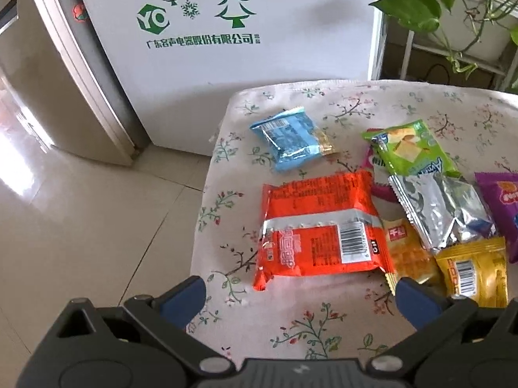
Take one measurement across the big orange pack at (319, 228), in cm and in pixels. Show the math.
Actual span ≈ 9.2 cm
Edge pixels: (261, 237), (380, 220)
Apparent span = sqrt((380 - 261)^2 + (237 - 220)^2) = 120 px
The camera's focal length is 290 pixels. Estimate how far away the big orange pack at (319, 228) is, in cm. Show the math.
Depth = focal length * actual span / apparent span = 290 * 9.2 / 120 = 22.2 cm
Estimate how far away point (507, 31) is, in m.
0.400
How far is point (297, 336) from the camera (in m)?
0.195
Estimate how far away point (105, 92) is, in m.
0.509
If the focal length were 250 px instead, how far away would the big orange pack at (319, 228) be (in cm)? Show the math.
Depth = focal length * actual span / apparent span = 250 * 9.2 / 120 = 19.2 cm
